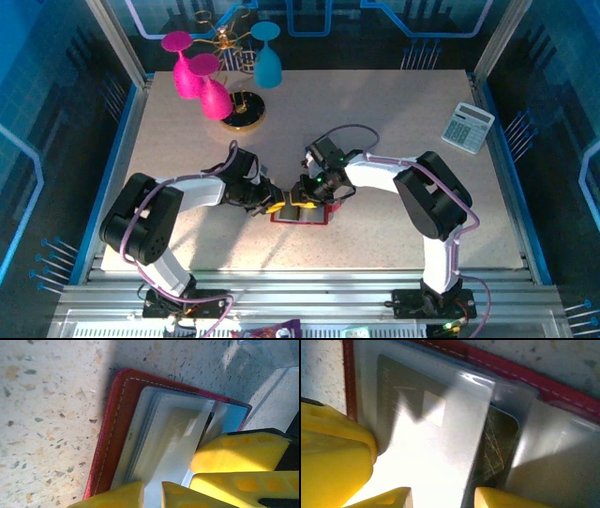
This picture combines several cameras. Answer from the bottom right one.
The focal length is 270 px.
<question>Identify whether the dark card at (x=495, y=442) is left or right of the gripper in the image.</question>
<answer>Pretty sure it's right.</answer>
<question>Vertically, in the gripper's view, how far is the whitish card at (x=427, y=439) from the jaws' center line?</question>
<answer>Move 17 mm up.</answer>
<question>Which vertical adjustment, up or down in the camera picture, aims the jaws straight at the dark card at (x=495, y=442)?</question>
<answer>Head up to aim at the dark card at (x=495, y=442).</answer>
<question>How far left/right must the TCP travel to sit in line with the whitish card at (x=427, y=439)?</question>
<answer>It's 7 mm left.</answer>
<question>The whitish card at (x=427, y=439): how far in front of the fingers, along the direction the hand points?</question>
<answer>Around 12 mm to go.</answer>
